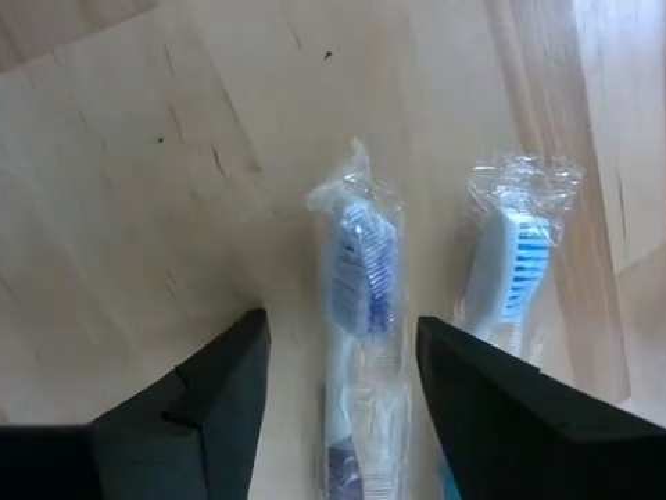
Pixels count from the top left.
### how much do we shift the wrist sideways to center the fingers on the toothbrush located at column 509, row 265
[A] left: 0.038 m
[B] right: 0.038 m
[B] right: 0.038 m

